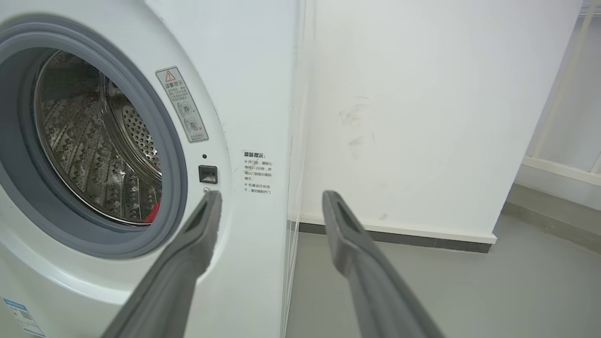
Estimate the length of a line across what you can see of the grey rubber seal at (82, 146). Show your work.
Real size ~ 33.3 cm
Edges: (2, 25), (152, 250)
Apparent size = sqrt((152 - 2)**2 + (250 - 25)**2) = 270 px
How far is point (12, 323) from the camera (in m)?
0.614
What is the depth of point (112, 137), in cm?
72.6
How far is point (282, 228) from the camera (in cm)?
29.7
